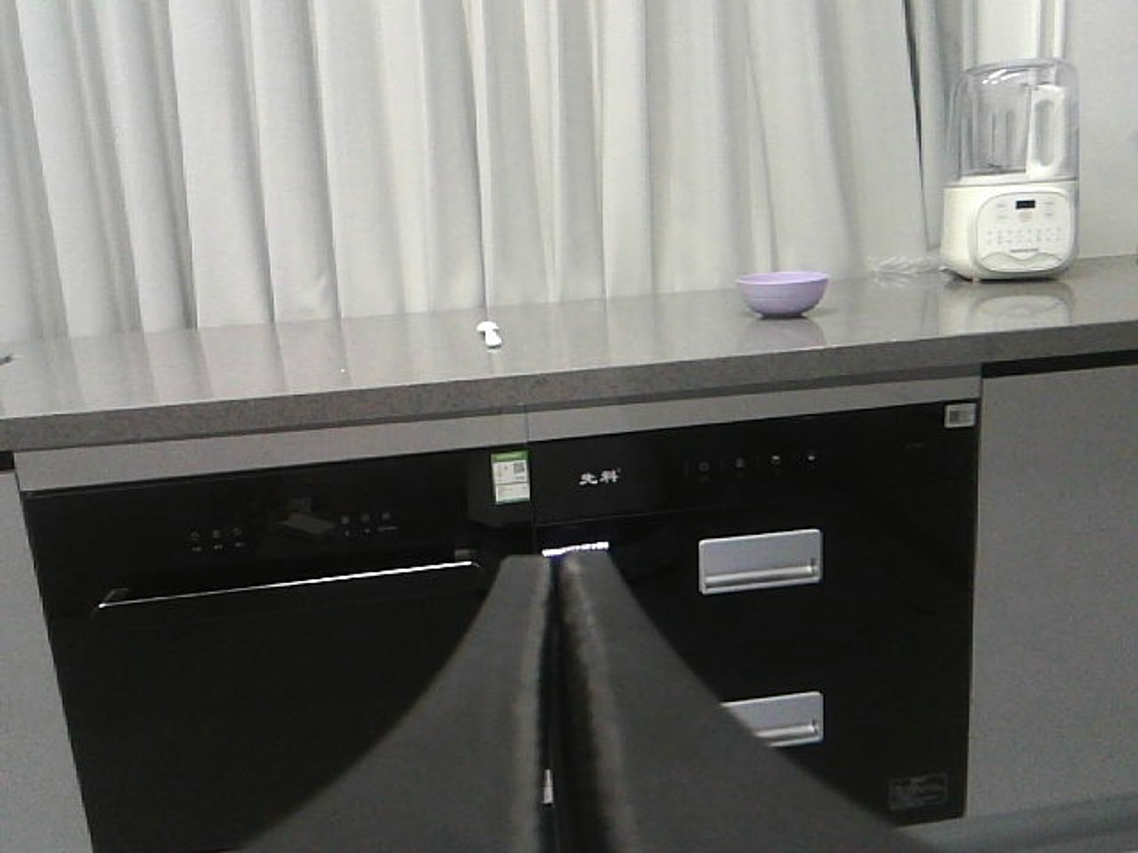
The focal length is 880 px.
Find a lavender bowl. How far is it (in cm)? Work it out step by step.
Pixel: (776, 294)
Edge pixels: (744, 294), (822, 294)
Span in the image = 822 - 744 = 78 px
Real span ≈ 10.9 cm
Depth = focal length × real span / span in the image = 880 × 10.9 / 78 = 123.0 cm
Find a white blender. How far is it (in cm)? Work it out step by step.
Pixel: (1014, 114)
Edge pixels: (950, 168), (1076, 168)
Span in the image = 1076 - 950 = 126 px
Real span ≈ 23.7 cm
Depth = focal length × real span / span in the image = 880 × 23.7 / 126 = 165.5 cm
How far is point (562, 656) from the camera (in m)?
0.105
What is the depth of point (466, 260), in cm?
166.4
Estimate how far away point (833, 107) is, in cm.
166.7
